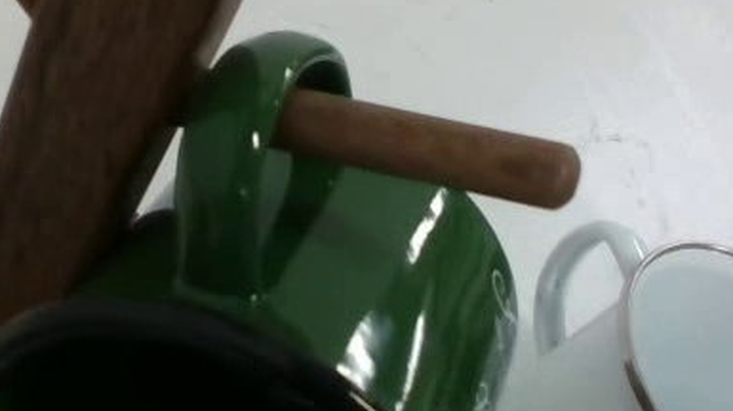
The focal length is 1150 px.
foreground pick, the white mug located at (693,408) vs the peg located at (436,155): the peg
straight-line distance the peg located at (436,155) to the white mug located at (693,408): 8.3 inches
